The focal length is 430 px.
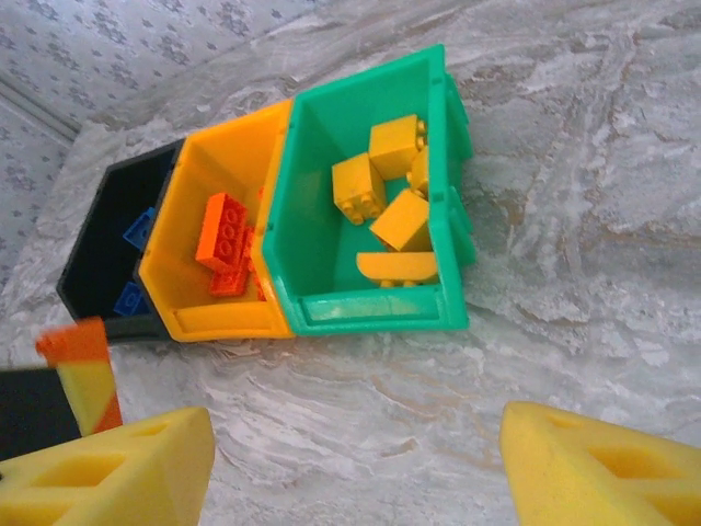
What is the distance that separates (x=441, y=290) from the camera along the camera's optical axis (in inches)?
9.47

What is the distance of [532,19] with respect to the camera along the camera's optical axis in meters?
0.358

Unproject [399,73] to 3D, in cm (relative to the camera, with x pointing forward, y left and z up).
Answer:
(29.5, -3.3, 13.1)

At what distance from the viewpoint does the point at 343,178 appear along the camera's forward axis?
0.333 metres

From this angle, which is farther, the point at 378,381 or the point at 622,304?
the point at 378,381

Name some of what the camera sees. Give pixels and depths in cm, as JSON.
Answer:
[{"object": "green container", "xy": [372, 307], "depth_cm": 26.3}]

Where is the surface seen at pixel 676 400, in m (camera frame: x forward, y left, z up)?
(0.207, -0.158, -0.067)

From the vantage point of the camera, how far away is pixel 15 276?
2.048ft

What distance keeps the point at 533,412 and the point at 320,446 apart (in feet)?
0.755

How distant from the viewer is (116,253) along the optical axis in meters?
0.435

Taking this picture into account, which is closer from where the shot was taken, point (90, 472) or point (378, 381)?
point (90, 472)

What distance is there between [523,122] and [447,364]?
0.622 ft

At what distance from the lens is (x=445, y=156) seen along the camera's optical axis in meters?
0.241

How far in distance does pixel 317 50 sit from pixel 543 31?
0.255m

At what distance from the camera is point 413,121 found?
1.063 feet

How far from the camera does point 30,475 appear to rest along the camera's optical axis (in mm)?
64

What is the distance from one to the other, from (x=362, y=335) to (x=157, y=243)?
17.8cm

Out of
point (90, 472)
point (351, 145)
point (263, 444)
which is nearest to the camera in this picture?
point (90, 472)
